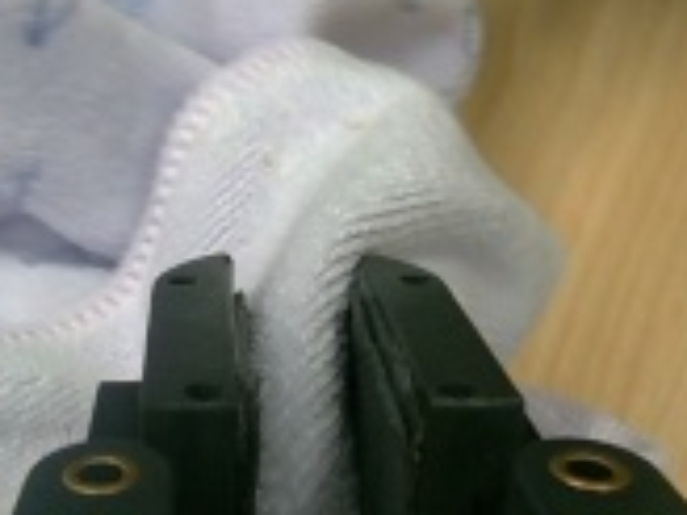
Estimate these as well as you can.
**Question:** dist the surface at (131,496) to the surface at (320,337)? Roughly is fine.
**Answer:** 4 centimetres

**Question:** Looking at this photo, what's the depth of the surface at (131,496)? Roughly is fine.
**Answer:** 7 centimetres

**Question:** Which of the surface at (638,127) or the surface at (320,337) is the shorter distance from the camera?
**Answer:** the surface at (320,337)

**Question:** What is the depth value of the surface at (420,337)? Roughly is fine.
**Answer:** 9 centimetres

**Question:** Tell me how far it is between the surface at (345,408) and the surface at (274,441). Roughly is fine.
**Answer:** 1 centimetre

